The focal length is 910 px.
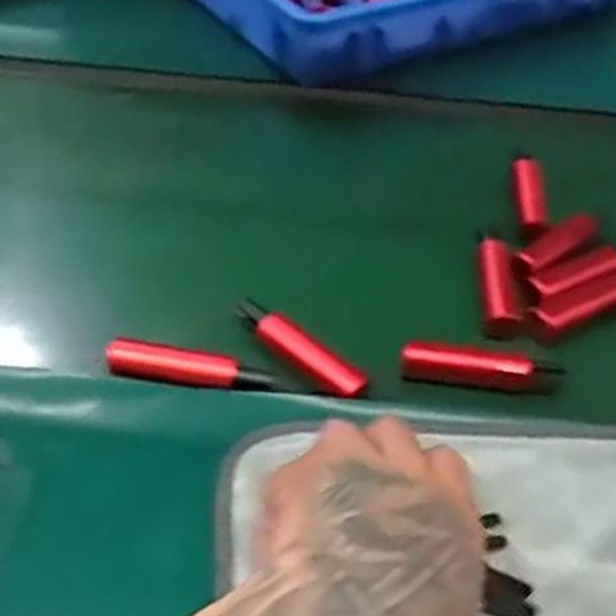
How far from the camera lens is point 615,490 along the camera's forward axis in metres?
0.423

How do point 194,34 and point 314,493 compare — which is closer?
point 314,493

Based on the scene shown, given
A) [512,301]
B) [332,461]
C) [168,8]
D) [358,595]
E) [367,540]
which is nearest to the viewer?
[358,595]

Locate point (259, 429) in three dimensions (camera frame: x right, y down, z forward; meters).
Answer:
(-0.023, 0.056, 0.426)

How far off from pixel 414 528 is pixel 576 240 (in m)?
0.291

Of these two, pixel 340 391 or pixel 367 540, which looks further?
pixel 340 391

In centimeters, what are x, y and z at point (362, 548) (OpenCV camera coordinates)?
(1.6, 7.3, 28.1)

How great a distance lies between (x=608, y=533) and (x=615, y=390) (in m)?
0.183

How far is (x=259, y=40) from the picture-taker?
672mm

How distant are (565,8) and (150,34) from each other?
0.353 meters

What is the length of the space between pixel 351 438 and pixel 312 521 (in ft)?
0.225

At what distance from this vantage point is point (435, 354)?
0.470 metres

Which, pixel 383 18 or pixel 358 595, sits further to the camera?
pixel 383 18

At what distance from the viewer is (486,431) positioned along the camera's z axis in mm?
441

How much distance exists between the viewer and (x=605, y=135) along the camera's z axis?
2.453 ft

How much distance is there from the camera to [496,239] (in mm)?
556

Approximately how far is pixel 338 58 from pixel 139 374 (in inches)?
12.32

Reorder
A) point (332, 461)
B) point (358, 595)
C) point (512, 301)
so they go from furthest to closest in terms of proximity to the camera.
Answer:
point (512, 301) → point (332, 461) → point (358, 595)

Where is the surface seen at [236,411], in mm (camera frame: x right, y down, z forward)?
(-34, 49, 434)

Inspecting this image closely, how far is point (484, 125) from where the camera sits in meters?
0.598

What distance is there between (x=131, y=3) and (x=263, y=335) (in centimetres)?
39.9

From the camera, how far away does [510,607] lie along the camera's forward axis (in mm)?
376

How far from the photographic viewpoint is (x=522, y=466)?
1.407 feet
